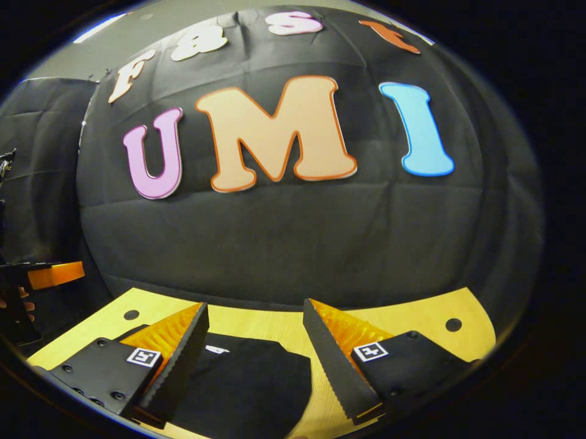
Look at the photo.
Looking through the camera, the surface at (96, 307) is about 551 mm away.
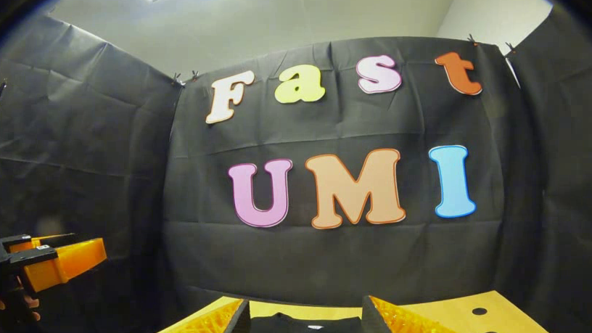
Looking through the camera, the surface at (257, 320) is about 582 mm away.
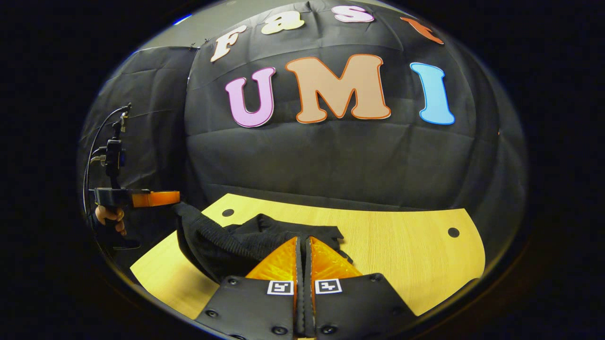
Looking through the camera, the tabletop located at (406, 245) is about 297 mm away.
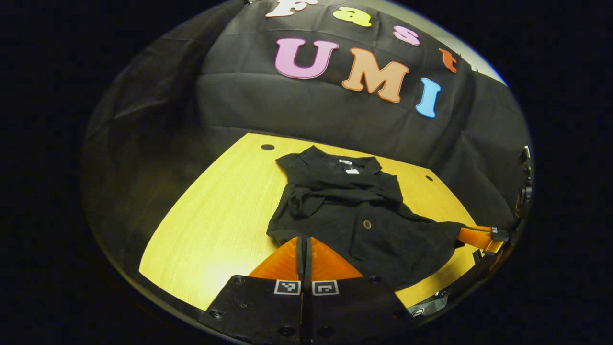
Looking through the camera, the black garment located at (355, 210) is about 308 mm away.
